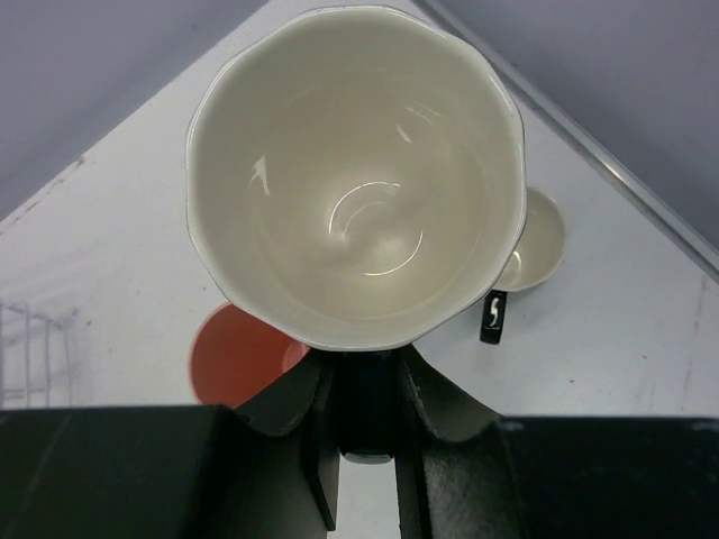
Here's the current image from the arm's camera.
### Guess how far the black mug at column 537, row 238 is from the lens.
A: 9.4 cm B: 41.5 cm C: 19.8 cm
B

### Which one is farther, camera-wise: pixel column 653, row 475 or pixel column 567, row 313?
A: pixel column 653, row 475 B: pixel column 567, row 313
B

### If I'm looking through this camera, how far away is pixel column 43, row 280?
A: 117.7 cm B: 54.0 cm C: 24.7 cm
B

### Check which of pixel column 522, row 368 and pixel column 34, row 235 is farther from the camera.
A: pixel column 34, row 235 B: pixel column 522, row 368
A

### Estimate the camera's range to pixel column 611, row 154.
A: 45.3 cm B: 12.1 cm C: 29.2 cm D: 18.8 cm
A

